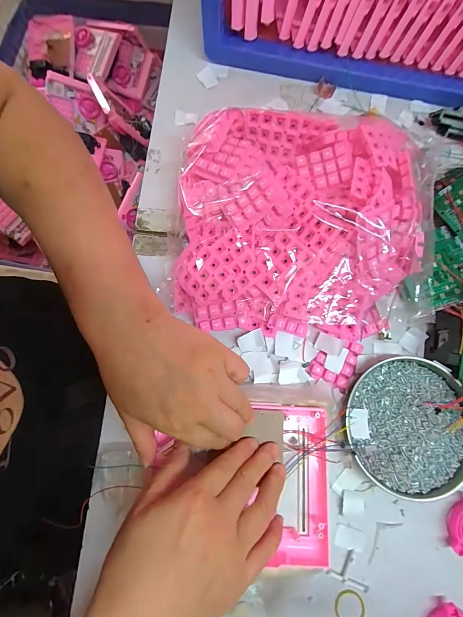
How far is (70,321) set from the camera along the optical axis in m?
0.364

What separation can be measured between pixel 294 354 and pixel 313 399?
0.056 meters

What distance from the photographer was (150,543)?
0.189 metres

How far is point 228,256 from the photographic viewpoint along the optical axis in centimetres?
30.9

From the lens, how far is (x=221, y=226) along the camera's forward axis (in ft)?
1.060

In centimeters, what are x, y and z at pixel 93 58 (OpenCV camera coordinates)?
(-37.4, -67.7, 82.9)

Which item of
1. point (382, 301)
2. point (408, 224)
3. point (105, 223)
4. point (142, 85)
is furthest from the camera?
point (142, 85)

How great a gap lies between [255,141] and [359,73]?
0.656 feet

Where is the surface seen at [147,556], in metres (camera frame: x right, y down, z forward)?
(-0.053, 0.157, 0.185)

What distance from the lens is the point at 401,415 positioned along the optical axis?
313 millimetres

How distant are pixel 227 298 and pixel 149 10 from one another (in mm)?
985

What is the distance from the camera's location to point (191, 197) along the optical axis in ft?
1.071

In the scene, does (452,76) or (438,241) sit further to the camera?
(452,76)

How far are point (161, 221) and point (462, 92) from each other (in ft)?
1.406

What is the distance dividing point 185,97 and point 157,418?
0.412 metres

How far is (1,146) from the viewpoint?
0.225 meters

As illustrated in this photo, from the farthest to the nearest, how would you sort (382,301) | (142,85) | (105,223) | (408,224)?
(142,85) → (382,301) → (408,224) → (105,223)

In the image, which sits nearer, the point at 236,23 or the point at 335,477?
the point at 335,477

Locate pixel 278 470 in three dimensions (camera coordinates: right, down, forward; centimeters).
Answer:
(4.3, 14.8, 26.7)

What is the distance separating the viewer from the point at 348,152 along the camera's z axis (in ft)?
1.010

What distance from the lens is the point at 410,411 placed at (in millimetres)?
312

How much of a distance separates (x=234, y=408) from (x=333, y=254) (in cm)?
17.4

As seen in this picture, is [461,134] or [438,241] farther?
[461,134]
